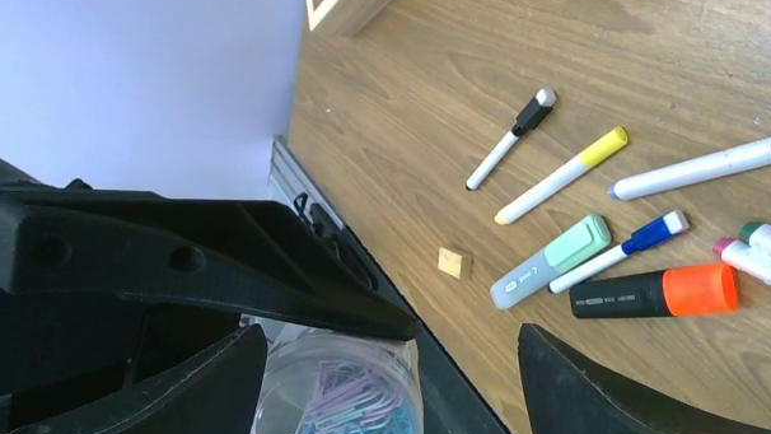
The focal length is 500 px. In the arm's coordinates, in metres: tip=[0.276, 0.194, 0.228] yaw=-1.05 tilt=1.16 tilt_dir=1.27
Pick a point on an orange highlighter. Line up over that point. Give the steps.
Orange highlighter: pixel (696, 290)
Where the gripper would land: (725, 273)
Gap right in the image ≈ -0.013 m
Gap up in the image ≈ -0.010 m
Image right, in the arm's axes = (cos(yaw), sin(yaw)) = (cos(-1.05), sin(-1.05)) = (0.498, -0.867)
Image up, in the arm's axes = (-sin(yaw), cos(yaw)) = (0.867, 0.498)
Move = gap right · image right + gap up · image up = -0.013 · (0.498, -0.867) + (-0.010) · (0.867, 0.498) = (-0.015, 0.006) m
New position = tip + move = (0.276, 0.194) + (-0.015, 0.006) = (0.261, 0.200) m
Length of the move = √((-0.015)² + 0.006²) = 0.016 m
Lined up before the move (within 0.02 m)? 0.016 < 0.02, so yes
